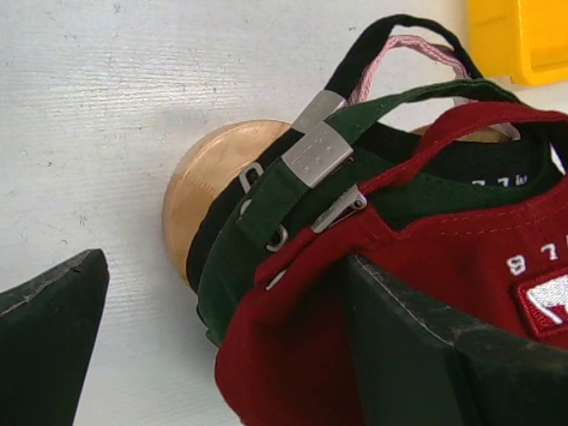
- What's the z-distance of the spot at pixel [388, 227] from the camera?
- About 14.5 centimetres.
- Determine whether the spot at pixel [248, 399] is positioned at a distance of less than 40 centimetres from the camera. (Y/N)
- Y
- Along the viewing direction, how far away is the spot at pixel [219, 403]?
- 39.2 centimetres.
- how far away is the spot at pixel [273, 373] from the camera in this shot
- It's about 15.2 centimetres away.
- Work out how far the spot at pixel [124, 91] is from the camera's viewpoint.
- I'd say 32.5 centimetres.
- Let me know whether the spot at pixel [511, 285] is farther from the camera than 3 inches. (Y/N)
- Y
